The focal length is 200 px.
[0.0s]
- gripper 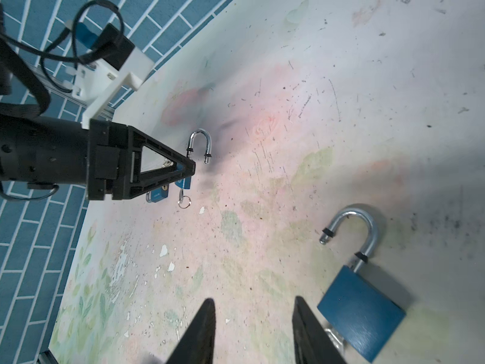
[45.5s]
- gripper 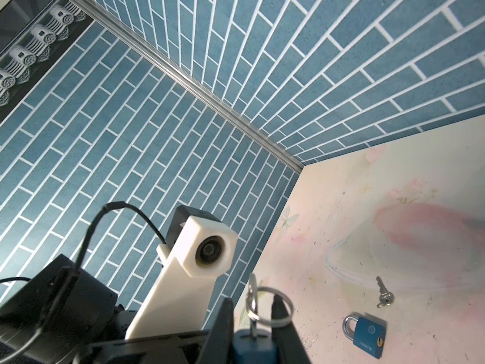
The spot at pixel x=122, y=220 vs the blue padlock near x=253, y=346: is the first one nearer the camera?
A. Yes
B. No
B.
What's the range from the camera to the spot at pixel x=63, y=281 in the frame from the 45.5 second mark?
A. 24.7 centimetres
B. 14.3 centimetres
B.
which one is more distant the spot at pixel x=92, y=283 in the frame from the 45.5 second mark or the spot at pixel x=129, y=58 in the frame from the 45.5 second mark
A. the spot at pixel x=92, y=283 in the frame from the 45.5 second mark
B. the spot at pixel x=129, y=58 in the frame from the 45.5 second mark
B.
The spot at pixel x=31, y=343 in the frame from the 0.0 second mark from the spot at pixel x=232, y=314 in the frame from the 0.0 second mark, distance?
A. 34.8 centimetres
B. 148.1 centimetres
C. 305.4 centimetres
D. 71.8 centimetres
D.
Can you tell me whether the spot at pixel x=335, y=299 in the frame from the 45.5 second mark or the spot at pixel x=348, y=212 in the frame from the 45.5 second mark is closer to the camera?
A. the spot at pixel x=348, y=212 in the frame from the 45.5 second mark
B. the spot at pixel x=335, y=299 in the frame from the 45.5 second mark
B.
